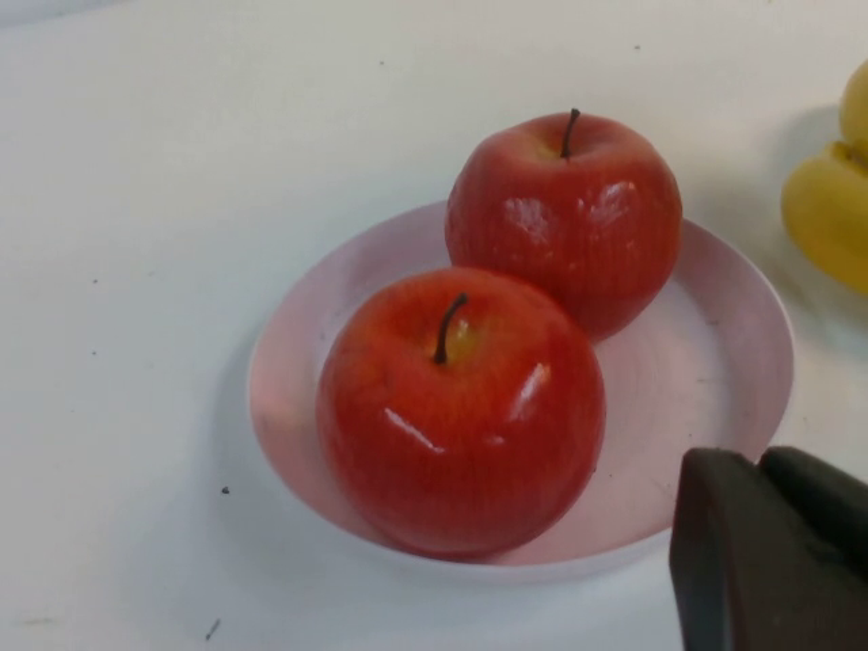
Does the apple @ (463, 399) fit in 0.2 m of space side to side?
yes
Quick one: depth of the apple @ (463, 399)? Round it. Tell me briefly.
About 0.21 m.
